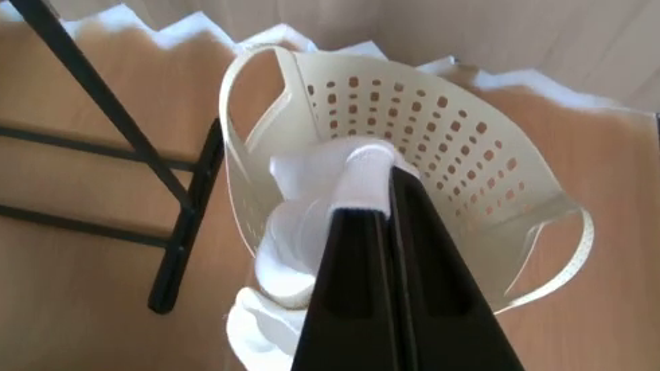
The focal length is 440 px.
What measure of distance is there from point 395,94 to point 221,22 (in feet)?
1.612

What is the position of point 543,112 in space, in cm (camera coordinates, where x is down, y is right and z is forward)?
(-15.6, 45.6, 91.6)

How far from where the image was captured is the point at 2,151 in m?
0.907

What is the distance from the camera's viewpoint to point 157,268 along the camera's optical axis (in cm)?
80.4

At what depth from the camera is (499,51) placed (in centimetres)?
87.2

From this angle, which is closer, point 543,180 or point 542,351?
point 543,180

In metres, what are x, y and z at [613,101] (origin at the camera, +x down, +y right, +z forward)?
(-0.175, 0.590, 0.885)

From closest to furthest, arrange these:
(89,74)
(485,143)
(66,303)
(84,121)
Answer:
1. (89,74)
2. (485,143)
3. (66,303)
4. (84,121)

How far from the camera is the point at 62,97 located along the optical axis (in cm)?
95.6

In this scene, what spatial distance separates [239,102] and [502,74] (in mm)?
567

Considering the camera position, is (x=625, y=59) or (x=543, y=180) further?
(x=625, y=59)

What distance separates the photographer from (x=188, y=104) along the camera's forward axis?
950 millimetres

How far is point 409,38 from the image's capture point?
2.980ft

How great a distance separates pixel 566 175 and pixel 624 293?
244 mm

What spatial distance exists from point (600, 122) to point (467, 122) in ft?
1.509

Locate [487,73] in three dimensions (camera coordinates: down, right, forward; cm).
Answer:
(-24.3, 34.1, 93.9)

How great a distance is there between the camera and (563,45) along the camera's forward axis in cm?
80.5

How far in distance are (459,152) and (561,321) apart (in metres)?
0.359

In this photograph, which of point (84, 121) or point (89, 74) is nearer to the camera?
point (89, 74)

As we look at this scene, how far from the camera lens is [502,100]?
3.076 feet

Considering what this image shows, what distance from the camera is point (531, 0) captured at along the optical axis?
74.1 cm

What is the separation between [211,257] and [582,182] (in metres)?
0.733

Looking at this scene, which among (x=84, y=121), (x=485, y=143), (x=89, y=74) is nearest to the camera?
(x=89, y=74)
